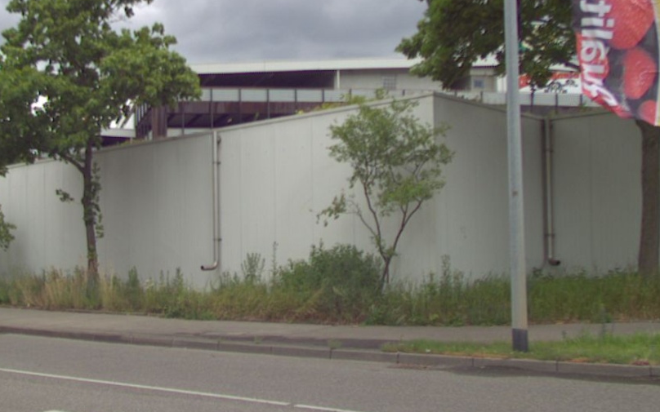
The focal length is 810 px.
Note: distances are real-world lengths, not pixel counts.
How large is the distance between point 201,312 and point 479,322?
5.63 meters

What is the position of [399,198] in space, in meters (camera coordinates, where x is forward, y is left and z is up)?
(15.37, -1.20, 0.12)

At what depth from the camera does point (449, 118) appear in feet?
57.9

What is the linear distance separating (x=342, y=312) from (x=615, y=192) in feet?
25.2

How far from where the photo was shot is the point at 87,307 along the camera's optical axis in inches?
763

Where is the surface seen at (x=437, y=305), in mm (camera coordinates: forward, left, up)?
(16050, -1964, -1842)

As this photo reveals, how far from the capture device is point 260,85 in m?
80.2

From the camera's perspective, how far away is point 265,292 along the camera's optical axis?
1674 cm

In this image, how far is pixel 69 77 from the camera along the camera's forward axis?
2428 cm

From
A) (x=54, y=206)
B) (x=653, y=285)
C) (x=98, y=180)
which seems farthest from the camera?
(x=54, y=206)

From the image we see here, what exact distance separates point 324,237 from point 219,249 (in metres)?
3.38

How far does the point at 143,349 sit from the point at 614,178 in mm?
12009

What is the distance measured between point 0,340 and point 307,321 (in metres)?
6.01

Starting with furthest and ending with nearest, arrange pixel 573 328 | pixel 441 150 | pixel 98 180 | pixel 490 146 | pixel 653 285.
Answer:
pixel 98 180
pixel 490 146
pixel 441 150
pixel 653 285
pixel 573 328

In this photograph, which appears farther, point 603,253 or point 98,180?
point 98,180

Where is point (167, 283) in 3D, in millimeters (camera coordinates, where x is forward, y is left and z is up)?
(18157, 3676, -1720)

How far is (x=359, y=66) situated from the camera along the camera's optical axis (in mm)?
74132

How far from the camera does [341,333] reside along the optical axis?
14.4m

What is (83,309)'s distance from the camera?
63.5ft

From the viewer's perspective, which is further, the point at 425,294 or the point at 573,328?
the point at 425,294

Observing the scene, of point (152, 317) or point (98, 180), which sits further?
point (98, 180)

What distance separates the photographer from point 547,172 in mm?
20967

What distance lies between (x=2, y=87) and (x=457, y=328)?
1149 cm
